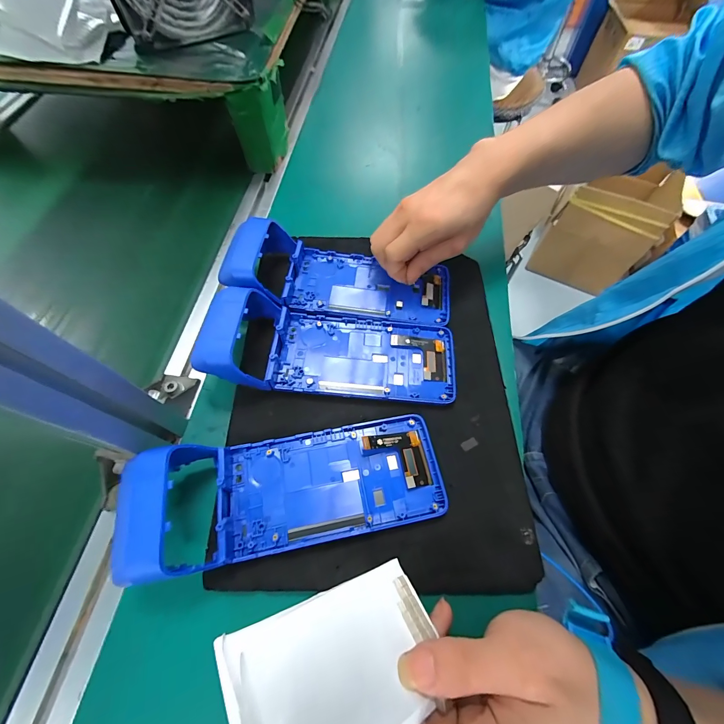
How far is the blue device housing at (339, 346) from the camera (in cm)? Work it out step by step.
Endpoints: (201, 327), (455, 379)
True span ~ 23.7 cm
Span in the image = sqrt((455 - 201)**2 + (379 - 327)**2) = 259 px
Focal length ~ 330 px
Depth = focal length * true span / span in the image = 330 * 23.7 / 259 = 30.2 cm
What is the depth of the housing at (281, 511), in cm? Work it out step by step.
Endpoints: (115, 524), (435, 457)
True span ~ 23.9 cm
Span in the image = sqrt((435 - 115)**2 + (524 - 457)**2) = 327 px
Depth = focal length * true span / span in the image = 330 * 23.9 / 327 = 24.1 cm
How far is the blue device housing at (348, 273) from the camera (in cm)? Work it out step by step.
Endpoints: (226, 251), (449, 311)
True span ~ 24.1 cm
Span in the image = sqrt((449 - 226)**2 + (311 - 251)**2) = 231 px
Depth = focal length * true span / span in the image = 330 * 24.1 / 231 = 34.4 cm
